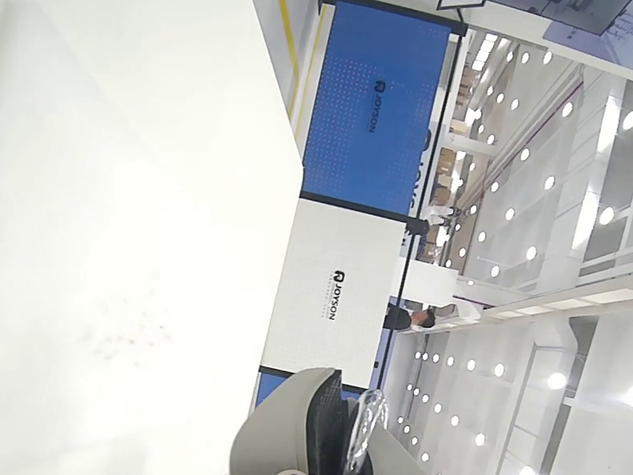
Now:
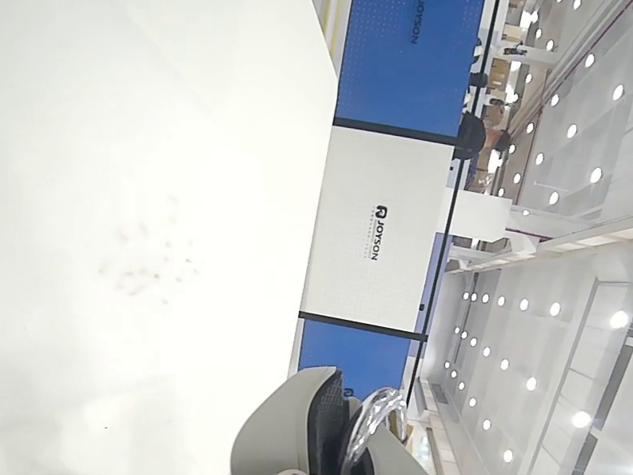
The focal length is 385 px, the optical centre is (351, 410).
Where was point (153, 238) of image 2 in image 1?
[135, 306]
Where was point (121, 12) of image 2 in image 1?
[127, 118]
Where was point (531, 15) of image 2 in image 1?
[475, 112]
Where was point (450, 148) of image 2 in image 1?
[402, 224]
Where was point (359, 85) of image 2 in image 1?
[322, 164]
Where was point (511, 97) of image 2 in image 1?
[456, 182]
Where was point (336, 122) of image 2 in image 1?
[301, 196]
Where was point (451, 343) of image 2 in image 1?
[404, 399]
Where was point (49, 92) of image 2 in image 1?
[62, 184]
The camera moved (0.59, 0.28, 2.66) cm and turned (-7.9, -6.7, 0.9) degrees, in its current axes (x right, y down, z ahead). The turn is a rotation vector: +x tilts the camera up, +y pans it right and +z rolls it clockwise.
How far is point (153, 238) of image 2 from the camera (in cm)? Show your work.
Same point in image 1: (135, 306)
Lens distortion: small
With the camera's turn undone = (135, 306) rotated by (7.9, 6.7, -0.9) degrees = (181, 257)
Disparity in x = 181 - 153 = 28 px
Pixels from centre = 181 - 351 = -170 px
Depth = (focal length * move right - pixels from centre * move ahead) / disparity = (385 * 0.59 - (-170) * 2.66) / 28 = (227.15 - (-452.2)) / 28 = 679.35 / 28 = 24.3 cm
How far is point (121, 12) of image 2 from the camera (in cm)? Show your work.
Same point in image 1: (127, 118)
Lens distortion: too large to triangulate
Depth by eye ~ 16.8 cm
